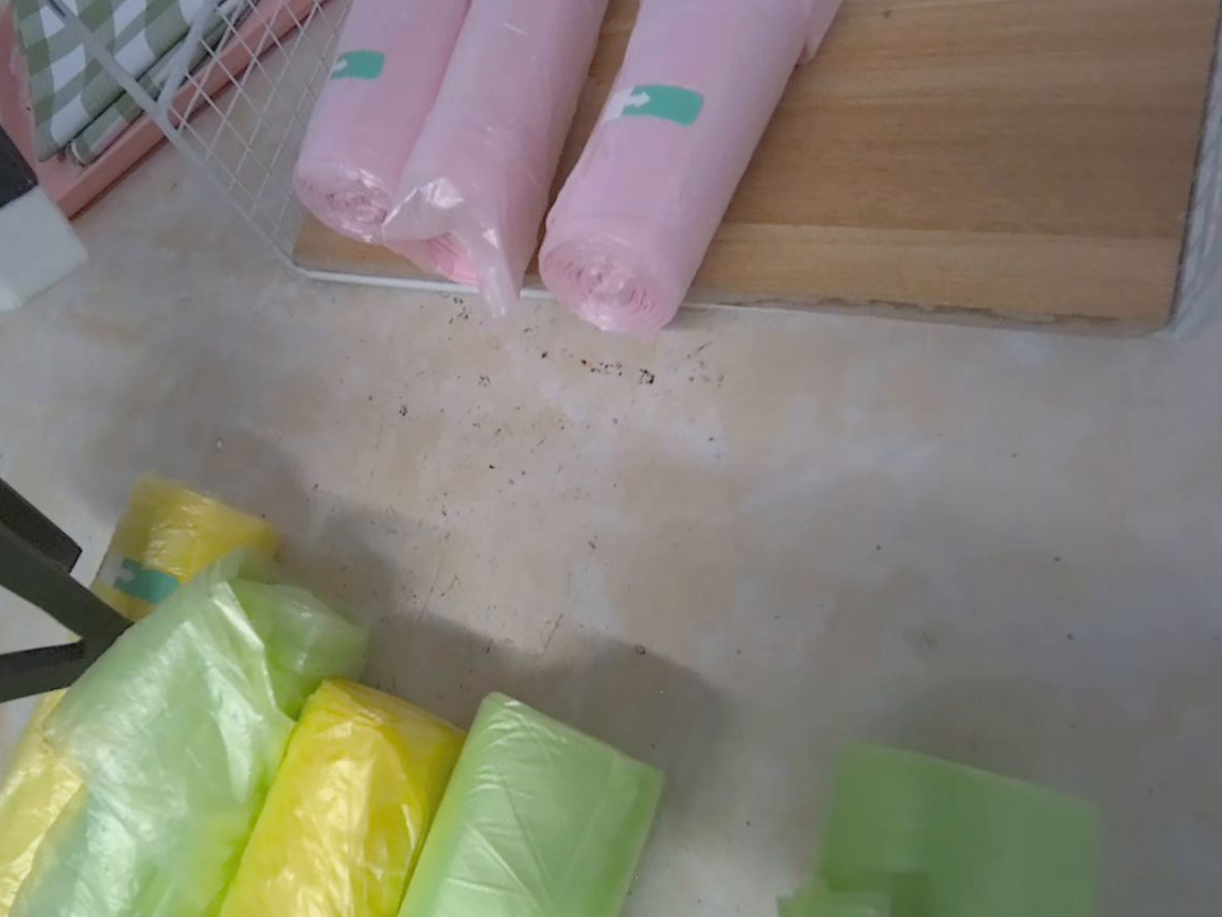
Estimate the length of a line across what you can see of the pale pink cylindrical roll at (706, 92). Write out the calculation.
Actual span: about 4.4 cm
Edge pixels: (625, 55), (767, 121)
Apparent span = sqrt((767 - 625)^2 + (121 - 55)^2) = 157 px
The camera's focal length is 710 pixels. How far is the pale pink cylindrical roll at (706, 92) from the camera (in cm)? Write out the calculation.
Distance from the camera = focal length * actual span / apparent span = 710 * 4.4 / 157 = 19.9 cm
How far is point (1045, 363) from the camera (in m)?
0.188
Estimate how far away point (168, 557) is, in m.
0.229
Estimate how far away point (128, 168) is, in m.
0.382
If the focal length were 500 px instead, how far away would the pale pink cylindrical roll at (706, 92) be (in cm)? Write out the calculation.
Distance from the camera = focal length * actual span / apparent span = 500 * 4.4 / 157 = 14.0 cm
